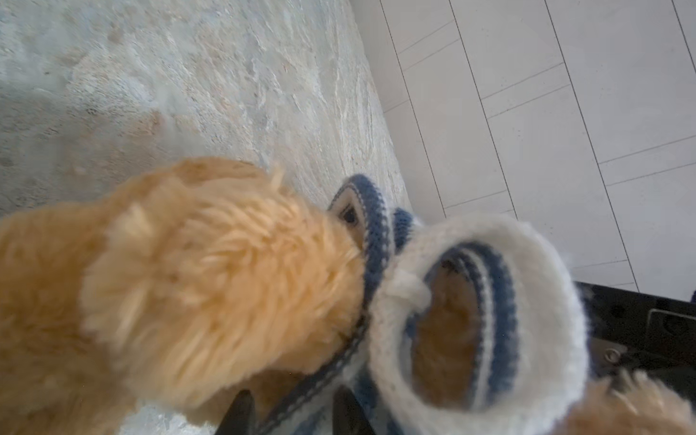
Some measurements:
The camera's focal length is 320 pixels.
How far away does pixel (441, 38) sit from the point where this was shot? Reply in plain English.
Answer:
The z-distance from the camera to pixel (441, 38) is 27.7 inches.
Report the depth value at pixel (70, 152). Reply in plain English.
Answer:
From where the picture was taken, pixel (70, 152) is about 6.5 inches away.
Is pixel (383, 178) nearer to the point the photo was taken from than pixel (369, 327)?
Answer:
No.
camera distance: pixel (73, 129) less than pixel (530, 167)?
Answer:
Yes.
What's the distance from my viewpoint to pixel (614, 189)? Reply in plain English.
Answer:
Pixel (614, 189) has a depth from the camera of 25.2 inches.
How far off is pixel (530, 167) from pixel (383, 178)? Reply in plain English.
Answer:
The estimated distance from pixel (530, 167) to pixel (383, 178) is 11.4 inches.
